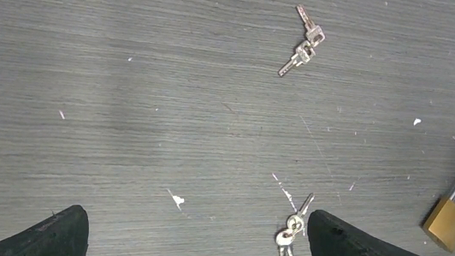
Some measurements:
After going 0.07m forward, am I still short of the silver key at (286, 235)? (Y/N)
Y
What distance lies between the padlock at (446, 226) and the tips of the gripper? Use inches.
Close to 16.2in.
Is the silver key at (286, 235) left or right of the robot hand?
Right, no doubt.
